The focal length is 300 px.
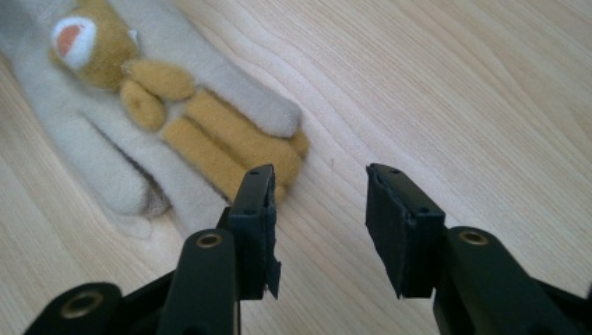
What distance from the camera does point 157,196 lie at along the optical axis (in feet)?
0.53

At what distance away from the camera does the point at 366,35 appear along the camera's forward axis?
0.20 m

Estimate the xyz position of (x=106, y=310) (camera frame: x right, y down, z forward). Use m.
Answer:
(-0.034, 0.025, 0.054)

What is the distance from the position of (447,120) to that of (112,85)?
0.632 ft

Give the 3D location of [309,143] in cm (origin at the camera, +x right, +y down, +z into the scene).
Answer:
(0.9, -1.5, 17.9)

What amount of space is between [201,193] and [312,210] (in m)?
0.06

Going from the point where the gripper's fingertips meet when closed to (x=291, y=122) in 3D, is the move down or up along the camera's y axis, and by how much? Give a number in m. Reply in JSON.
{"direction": "up", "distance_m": 0.034}

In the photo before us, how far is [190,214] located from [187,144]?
3.6cm

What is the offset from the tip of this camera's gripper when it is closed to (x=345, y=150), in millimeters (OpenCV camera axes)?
(21, -19, 67)

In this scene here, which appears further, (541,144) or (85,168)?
(541,144)

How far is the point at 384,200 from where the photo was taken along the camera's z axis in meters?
0.09

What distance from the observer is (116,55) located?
0.492 feet

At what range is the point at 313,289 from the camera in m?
0.16

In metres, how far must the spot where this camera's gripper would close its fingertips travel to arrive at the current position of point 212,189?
0.07

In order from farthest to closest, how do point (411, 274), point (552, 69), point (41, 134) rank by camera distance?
point (552, 69) > point (41, 134) > point (411, 274)

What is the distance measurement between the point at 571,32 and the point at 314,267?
0.24 metres

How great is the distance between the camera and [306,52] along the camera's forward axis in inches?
7.77

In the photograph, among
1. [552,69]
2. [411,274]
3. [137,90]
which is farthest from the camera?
[552,69]

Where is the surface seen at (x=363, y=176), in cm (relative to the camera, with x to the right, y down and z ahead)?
(4.0, 0.5, 17.5)

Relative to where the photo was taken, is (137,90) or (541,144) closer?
(137,90)

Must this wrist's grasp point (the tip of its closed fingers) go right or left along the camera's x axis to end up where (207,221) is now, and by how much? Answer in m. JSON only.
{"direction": "left", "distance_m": 0.052}

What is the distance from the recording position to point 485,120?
0.19 m

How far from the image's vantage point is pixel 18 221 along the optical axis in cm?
16.4

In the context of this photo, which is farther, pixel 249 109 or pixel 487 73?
pixel 487 73

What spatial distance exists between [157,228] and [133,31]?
0.11 metres

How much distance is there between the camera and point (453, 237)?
0.07 m

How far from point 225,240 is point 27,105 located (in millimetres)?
195
